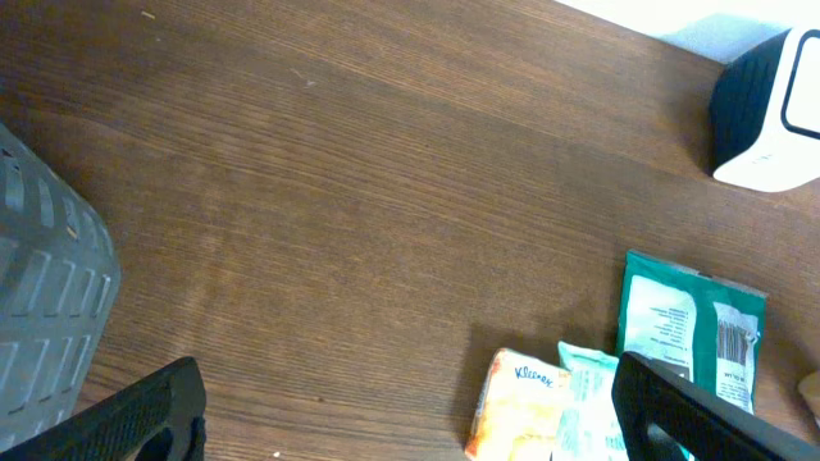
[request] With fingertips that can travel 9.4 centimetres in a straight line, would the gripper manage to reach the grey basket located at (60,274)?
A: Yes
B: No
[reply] B
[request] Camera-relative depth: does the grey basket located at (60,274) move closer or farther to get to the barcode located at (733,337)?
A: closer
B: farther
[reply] B
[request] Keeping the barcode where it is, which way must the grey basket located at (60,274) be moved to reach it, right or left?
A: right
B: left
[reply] A
